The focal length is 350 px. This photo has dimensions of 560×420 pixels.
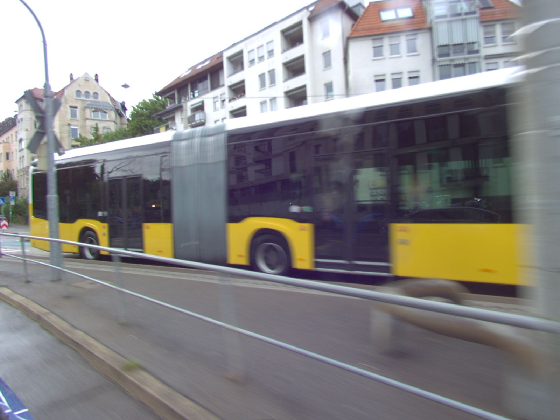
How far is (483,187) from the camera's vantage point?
5013 mm

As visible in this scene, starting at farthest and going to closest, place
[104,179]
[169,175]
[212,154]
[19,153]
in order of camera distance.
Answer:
[19,153]
[104,179]
[169,175]
[212,154]

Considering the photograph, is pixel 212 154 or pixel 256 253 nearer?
pixel 256 253

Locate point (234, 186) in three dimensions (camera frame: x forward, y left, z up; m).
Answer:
(7.16, 0.94, 0.47)

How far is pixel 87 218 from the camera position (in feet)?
31.6

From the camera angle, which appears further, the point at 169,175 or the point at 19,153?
the point at 19,153

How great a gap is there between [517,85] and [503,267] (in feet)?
9.25

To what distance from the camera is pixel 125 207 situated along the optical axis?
8.94 m

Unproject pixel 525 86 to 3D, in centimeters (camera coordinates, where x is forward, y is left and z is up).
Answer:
(305, -209, 103)

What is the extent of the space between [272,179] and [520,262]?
6003 mm

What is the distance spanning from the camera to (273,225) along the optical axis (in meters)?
6.74

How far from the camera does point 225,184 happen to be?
7353 mm

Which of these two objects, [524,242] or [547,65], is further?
[524,242]

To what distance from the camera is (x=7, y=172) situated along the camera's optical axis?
221ft

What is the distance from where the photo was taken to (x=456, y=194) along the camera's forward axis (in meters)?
5.32

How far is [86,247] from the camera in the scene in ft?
32.6

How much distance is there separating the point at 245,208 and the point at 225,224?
24.1 inches

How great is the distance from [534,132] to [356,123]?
310 centimetres

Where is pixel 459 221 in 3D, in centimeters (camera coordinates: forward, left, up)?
(521, -263, -16)

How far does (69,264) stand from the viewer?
8541 mm

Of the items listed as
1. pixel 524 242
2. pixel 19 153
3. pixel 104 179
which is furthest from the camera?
pixel 19 153

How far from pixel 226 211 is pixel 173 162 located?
1950 millimetres

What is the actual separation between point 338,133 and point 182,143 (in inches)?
147
